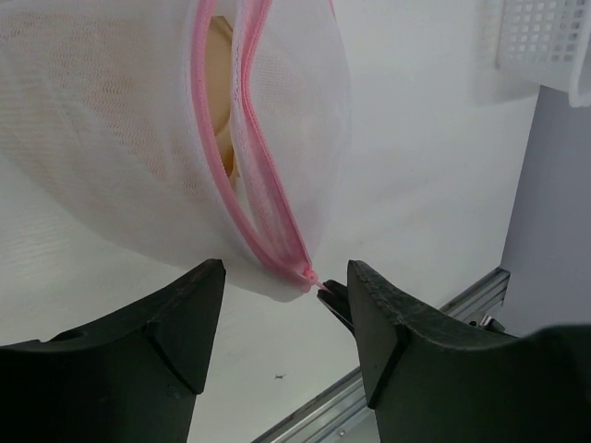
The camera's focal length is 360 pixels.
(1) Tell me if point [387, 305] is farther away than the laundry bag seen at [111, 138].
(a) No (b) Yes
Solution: (a) No
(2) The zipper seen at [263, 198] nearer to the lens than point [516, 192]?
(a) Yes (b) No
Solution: (a) Yes
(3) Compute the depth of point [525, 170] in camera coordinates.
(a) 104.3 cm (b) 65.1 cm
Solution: (b) 65.1 cm
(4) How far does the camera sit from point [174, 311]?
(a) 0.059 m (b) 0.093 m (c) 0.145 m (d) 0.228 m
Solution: (b) 0.093 m
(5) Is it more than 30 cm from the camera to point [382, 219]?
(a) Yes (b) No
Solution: (a) Yes
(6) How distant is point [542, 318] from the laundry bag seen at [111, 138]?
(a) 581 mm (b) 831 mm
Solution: (b) 831 mm
